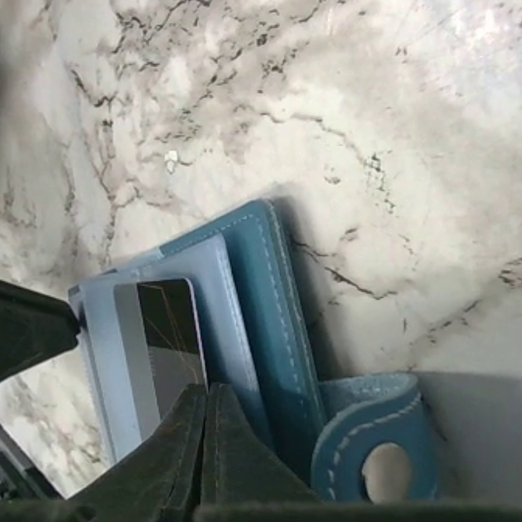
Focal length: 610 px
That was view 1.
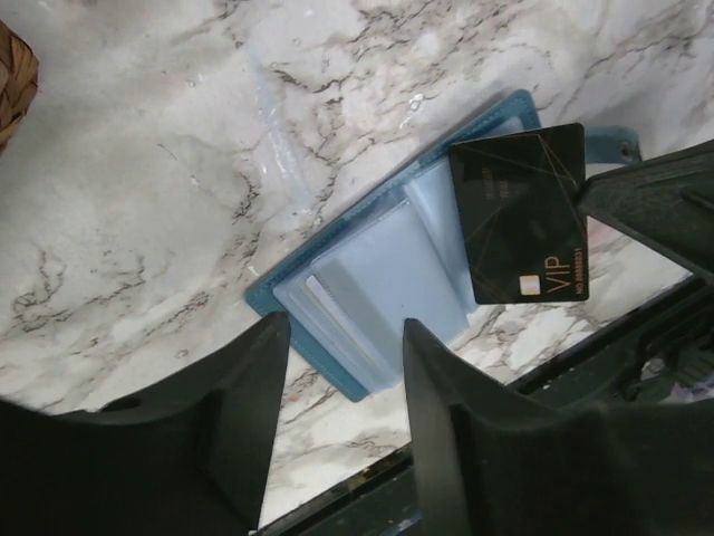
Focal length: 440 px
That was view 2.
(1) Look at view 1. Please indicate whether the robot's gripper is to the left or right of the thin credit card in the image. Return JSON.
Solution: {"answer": "right"}
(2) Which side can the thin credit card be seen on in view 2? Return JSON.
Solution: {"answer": "right"}
